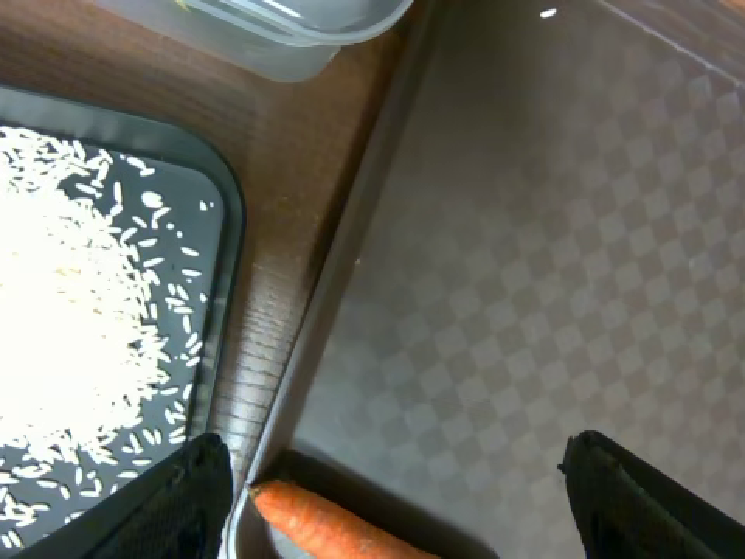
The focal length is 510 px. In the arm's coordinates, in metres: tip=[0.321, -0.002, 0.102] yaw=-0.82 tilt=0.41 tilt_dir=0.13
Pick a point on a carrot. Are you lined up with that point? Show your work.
Carrot: at (323, 528)
Where the gripper would land: (324, 330)
Offset right in the picture: about -0.003 m
Offset up in the picture: about -0.069 m
Picture right, in the arm's axes = (cos(yaw), sin(yaw)) = (cos(-0.82), sin(-0.82)) = (0.682, -0.731)
Picture up, in the arm's axes = (-sin(yaw), cos(yaw)) = (0.731, 0.682)
Move = offset right * picture right + offset up * picture up = -0.003 * (0.682, -0.731) + (-0.069) * (0.731, 0.682) = (-0.052, -0.045) m
Goal = tip + move = (0.321, -0.002) + (-0.052, -0.045) = (0.269, -0.047) m
Distance to move = sqrt((-0.052)^2 + (-0.045)^2) = 0.069 m
Lined up (within 0.02 m)? 0.069 >= 0.02, so no
